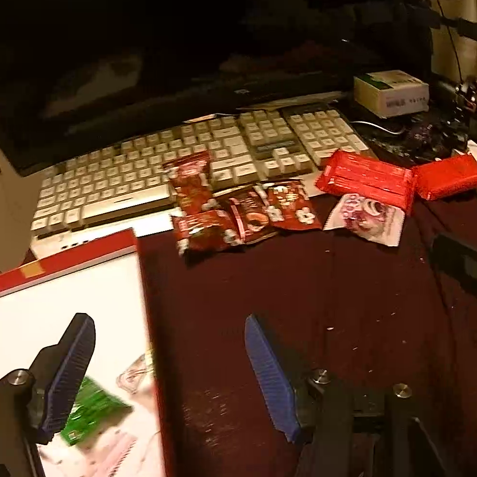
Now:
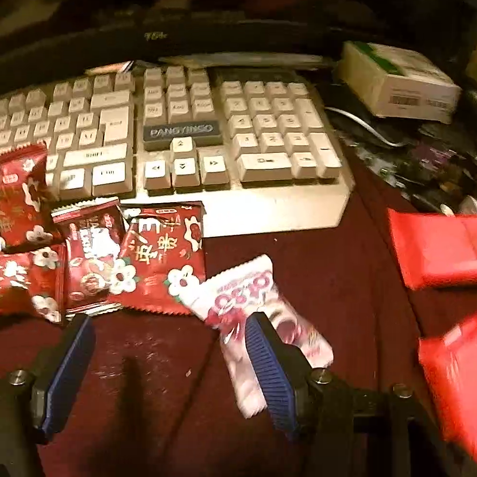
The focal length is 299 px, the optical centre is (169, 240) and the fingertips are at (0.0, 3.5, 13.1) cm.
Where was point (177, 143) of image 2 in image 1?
[278, 151]
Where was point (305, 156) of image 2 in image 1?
[347, 147]
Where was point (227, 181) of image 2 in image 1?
[310, 168]
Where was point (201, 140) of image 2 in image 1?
[290, 149]
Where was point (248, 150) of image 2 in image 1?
[317, 149]
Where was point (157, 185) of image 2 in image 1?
[274, 173]
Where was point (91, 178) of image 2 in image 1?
[235, 173]
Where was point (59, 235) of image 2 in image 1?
[224, 204]
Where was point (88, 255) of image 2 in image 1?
[249, 210]
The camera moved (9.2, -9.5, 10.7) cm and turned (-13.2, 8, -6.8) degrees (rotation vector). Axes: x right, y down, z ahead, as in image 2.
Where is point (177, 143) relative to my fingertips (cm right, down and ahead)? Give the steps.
In image 1: (278, 151)
Lens distortion: too large to triangulate
Estimated depth ≈ 19.2 cm
Right of the camera ≈ 0.5 cm
Down from the camera ≈ -6.5 cm
From the fingertips = (right, down, depth) − fingertips = (0.5, -6.5, 19.2) − (0.0, 3.5, 13.1) = (0.5, -10.0, 6.1) cm
Between the fingers? no
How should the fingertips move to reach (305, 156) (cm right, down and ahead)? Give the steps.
In image 1: (347, 147)
Lens distortion: too large to triangulate
Estimated depth ≈ 17.9 cm
Right of the camera ≈ 9.0 cm
Down from the camera ≈ -5.6 cm
From the fingertips = (right, down, depth) − fingertips = (9.0, -5.6, 17.9) − (0.0, 3.5, 13.1) = (9.0, -9.1, 4.8) cm
Between the fingers? no
